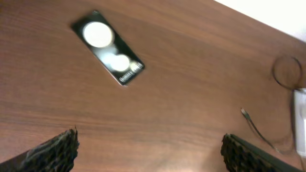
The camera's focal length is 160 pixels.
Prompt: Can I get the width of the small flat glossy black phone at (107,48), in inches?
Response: 2.8 in

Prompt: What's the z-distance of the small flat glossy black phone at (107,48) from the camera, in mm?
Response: 332 mm

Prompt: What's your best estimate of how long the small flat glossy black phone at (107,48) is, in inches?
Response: 6.7 in

